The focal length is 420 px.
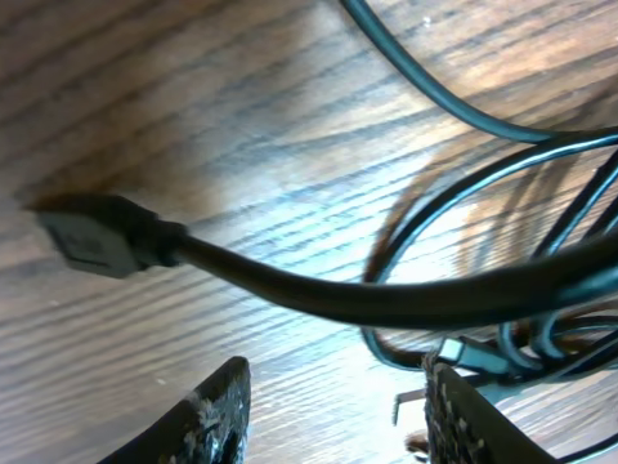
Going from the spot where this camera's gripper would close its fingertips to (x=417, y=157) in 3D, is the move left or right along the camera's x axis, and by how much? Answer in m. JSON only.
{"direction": "right", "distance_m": 0.022}

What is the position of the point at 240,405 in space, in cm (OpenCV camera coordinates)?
(-1.4, 3.6, 8.8)

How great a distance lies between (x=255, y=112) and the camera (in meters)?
0.099

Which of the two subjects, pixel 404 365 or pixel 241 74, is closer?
pixel 241 74

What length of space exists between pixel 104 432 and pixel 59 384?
0.095 ft

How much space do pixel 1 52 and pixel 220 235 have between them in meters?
0.058

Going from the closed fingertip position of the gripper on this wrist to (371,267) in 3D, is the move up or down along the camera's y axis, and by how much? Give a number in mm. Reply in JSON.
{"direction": "up", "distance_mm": 23}

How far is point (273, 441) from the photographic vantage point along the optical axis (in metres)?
0.175

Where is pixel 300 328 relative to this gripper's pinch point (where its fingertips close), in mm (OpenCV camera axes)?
(-10, -2, 46)

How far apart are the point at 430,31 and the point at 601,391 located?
0.213 m

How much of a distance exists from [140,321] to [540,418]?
20.2 cm

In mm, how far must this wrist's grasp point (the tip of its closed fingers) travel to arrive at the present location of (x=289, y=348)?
53

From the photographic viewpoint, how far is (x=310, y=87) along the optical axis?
0.097 metres

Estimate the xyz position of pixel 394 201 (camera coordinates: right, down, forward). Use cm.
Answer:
(2.5, -0.9, 11.8)

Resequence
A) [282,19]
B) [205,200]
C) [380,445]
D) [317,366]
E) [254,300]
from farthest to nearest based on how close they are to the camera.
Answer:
1. [380,445]
2. [317,366]
3. [254,300]
4. [205,200]
5. [282,19]

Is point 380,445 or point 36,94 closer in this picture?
point 36,94

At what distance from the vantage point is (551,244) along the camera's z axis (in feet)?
0.396

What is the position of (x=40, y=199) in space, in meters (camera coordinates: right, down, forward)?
(-0.062, -0.008, 0.102)

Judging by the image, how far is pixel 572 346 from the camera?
0.574ft

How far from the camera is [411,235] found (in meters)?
0.123

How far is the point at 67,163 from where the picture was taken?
0.324 ft

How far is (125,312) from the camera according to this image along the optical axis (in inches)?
4.92

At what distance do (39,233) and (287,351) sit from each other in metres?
0.081

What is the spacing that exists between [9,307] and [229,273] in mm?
74

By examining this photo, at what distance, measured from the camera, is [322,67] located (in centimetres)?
9.5

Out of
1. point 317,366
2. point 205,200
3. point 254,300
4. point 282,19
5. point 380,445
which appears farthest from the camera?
point 380,445

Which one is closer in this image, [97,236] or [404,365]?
[97,236]
